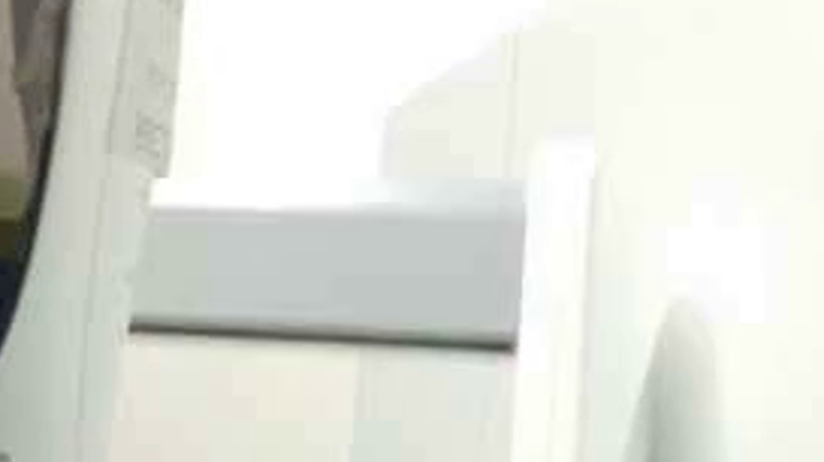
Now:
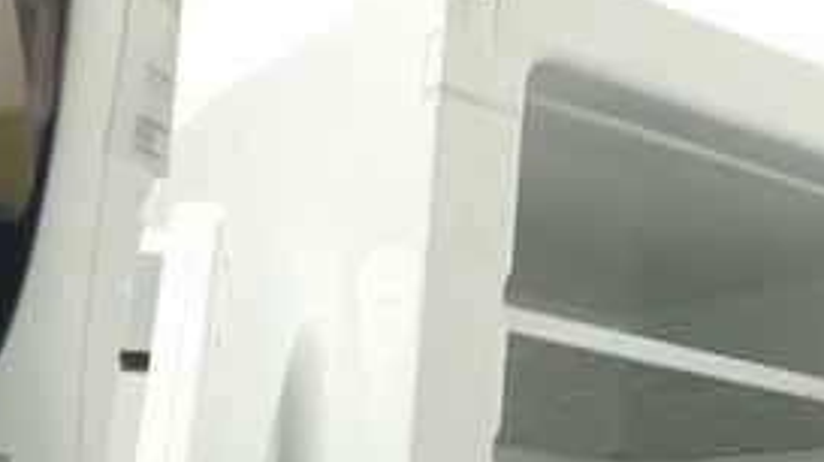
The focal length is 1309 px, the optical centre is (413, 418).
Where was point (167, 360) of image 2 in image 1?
[542, 341]
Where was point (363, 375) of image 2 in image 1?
[789, 365]
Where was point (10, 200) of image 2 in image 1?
moved
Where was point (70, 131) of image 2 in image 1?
moved
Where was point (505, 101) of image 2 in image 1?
out of view
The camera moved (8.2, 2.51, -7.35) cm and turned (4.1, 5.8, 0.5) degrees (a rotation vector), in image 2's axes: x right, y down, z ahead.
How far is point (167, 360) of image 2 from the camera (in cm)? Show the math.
In image 1: (542, 341)
Lens distortion: small
With the camera's turn undone = (542, 341) rotated by (-4.1, -5.8, -0.5) degrees = (409, 434)
Parallax in x = 409 - 167 = 242 px
Pixels from centre = 409 - 413 = -4 px
Depth = (focal length * move right - pixels from centre * move ahead) / parallax = (1309 * 8.2 - (-4) * (-7.35)) / 242 = (10733.8 - 29.4) / 242 = 10704.4 / 242 = 44.2 cm
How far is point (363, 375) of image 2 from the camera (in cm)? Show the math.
In image 1: (789, 365)
Lens distortion: small
With the camera's turn undone = (789, 365) rotated by (-4.1, -5.8, -0.5) degrees = (649, 456)
Parallax in x = 649 - 363 = 286 px
Pixels from centre = 649 - 413 = 236 px
Depth = (focal length * move right - pixels from centre * move ahead) / parallax = (1309 * 8.2 - 236 * (-7.35)) / 286 = (10733.8 - (-1734.6)) / 286 = 12468.4 / 286 = 43.6 cm
